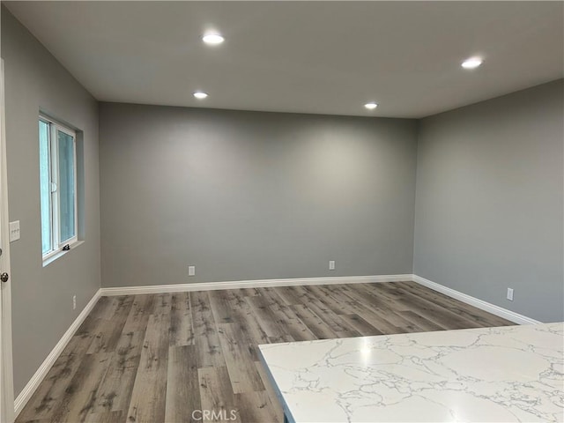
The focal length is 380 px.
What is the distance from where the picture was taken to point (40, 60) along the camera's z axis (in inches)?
104

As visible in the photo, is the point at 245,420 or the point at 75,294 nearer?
the point at 245,420

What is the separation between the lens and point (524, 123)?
3797 millimetres

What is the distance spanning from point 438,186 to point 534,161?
1.47 meters

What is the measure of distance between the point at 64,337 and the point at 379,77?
356 centimetres

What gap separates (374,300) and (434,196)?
1.71 metres

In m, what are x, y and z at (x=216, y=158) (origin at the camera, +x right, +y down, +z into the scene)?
(-0.85, -0.69, 4.93)

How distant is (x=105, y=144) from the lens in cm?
460

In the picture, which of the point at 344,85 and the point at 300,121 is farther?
the point at 300,121

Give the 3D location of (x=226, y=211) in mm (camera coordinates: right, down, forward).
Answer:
(-728, -6, 5020)

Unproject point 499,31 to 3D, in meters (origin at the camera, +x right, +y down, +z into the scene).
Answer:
(1.37, -1.14, 2.39)

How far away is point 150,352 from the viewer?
3154 millimetres

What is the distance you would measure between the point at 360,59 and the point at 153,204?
10.2ft

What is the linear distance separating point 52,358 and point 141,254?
200 cm

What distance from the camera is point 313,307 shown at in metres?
4.38

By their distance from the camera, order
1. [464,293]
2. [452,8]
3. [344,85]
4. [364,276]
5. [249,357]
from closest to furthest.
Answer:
1. [452,8]
2. [249,357]
3. [344,85]
4. [464,293]
5. [364,276]

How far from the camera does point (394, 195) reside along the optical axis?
5543 mm

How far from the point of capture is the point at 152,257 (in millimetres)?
4840

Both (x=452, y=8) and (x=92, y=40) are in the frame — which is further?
(x=92, y=40)

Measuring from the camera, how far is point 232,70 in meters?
3.23

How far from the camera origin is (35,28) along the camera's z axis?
7.91 feet

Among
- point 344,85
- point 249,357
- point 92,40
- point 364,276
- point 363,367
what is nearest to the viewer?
point 363,367

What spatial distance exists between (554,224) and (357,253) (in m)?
2.50
